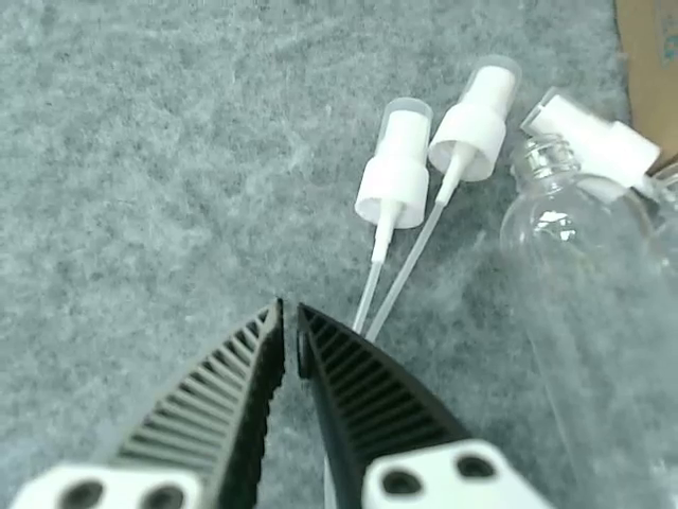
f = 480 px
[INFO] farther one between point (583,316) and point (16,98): Point (16,98)
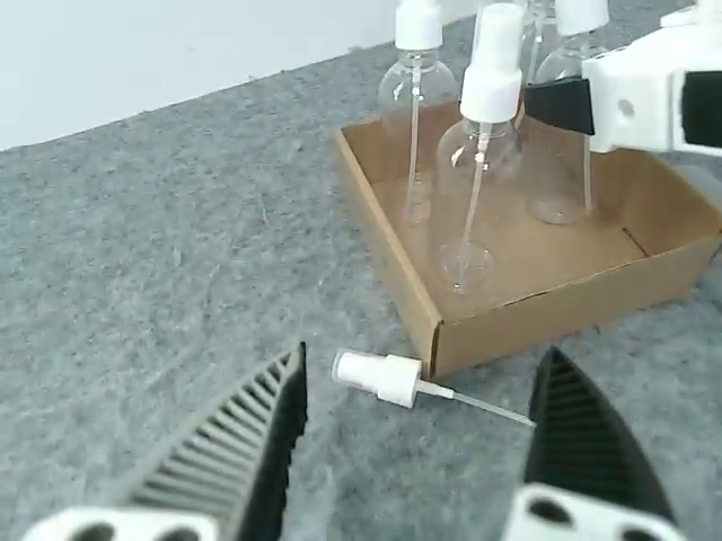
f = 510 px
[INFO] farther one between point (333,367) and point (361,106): Point (361,106)
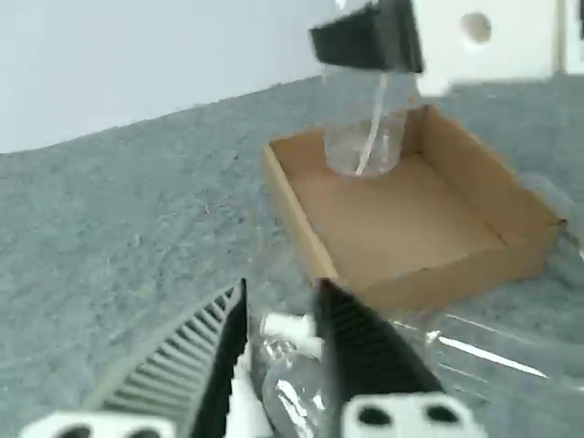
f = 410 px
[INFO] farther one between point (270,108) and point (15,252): Point (270,108)
